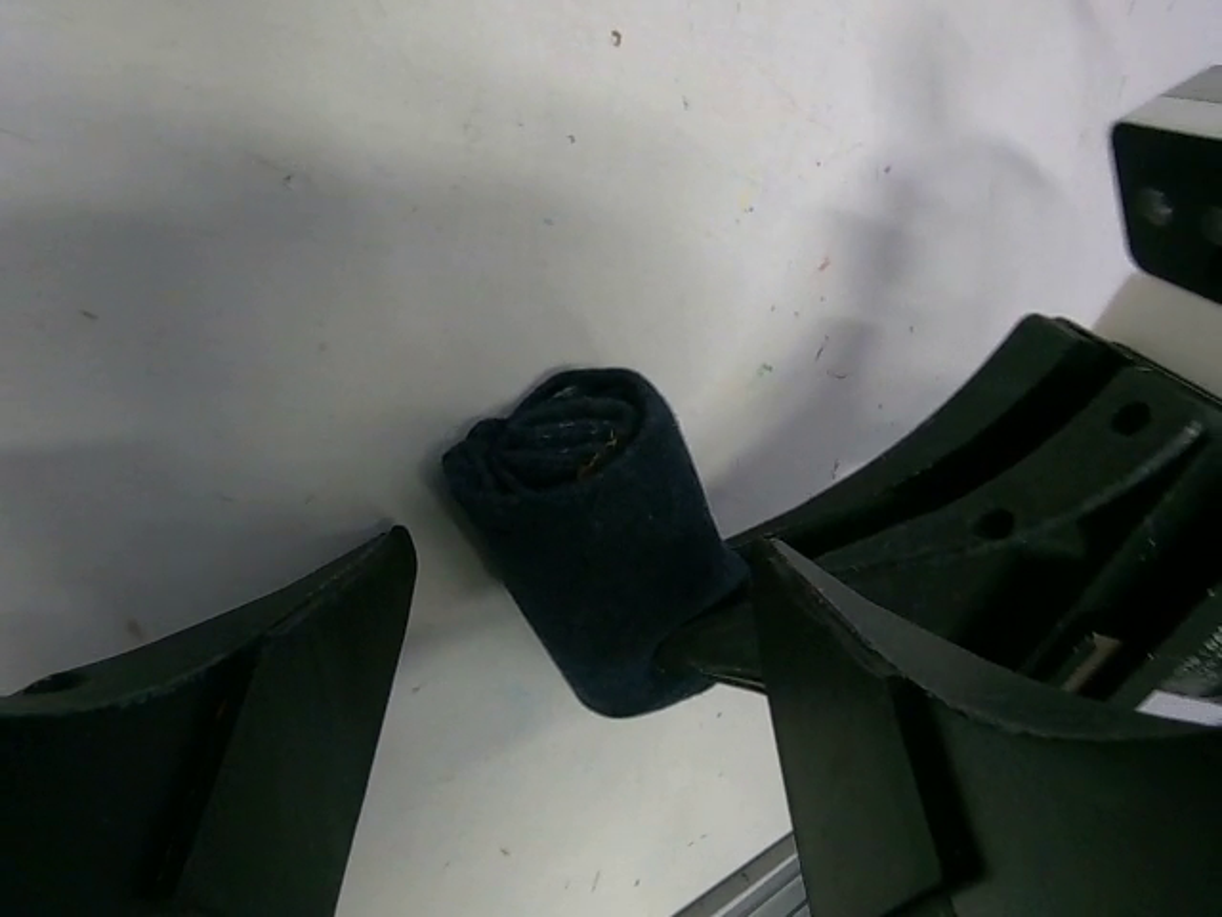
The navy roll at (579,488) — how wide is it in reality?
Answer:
Just about 1.8 inches.
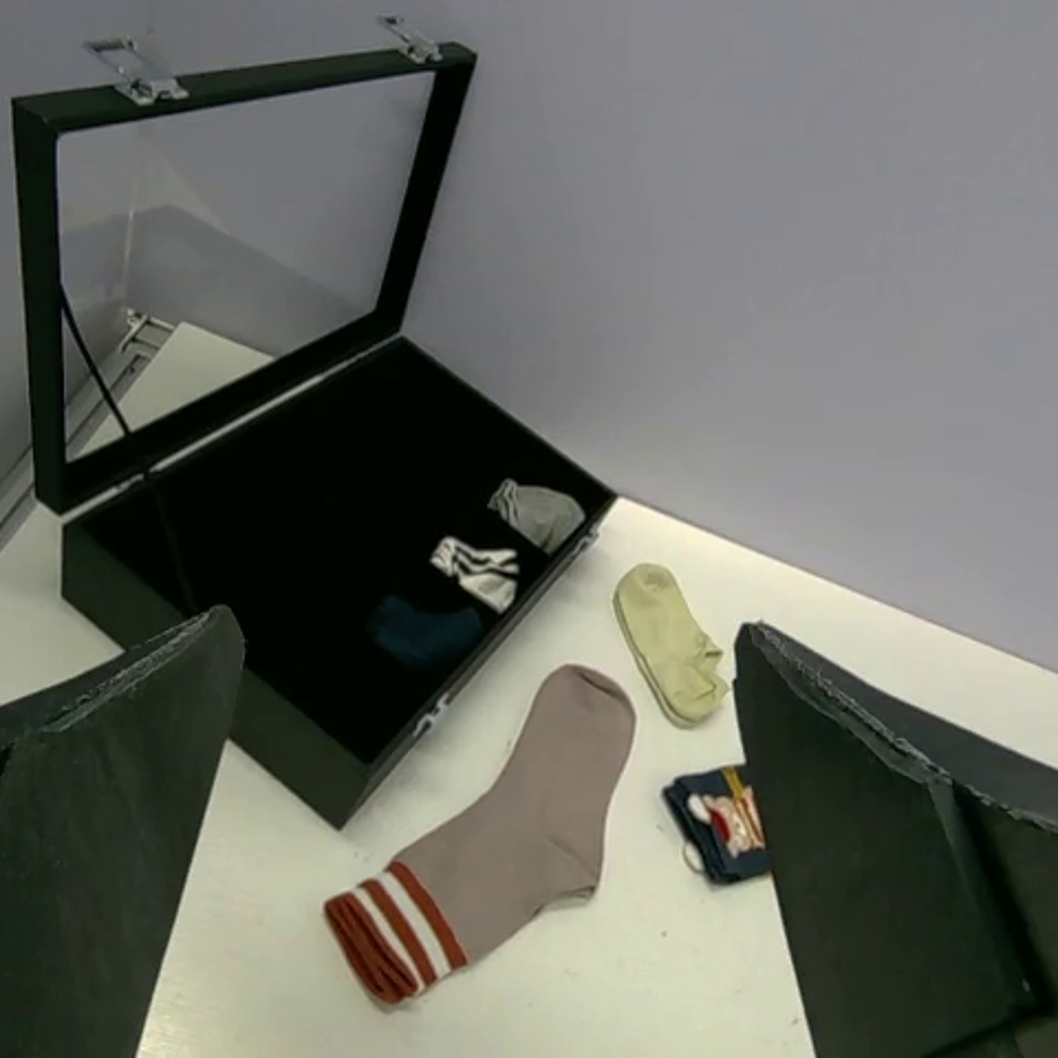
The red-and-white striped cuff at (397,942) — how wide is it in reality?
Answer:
Just about 2.4 inches.
